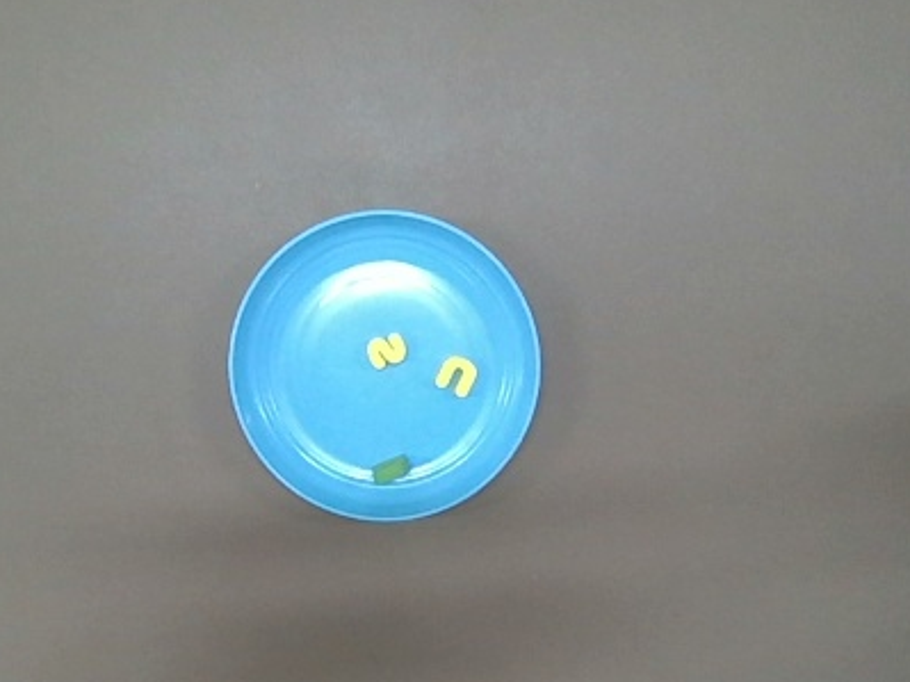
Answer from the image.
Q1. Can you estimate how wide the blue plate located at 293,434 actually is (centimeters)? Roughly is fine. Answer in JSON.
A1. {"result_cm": 20}

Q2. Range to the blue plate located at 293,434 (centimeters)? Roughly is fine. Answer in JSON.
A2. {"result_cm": 58}

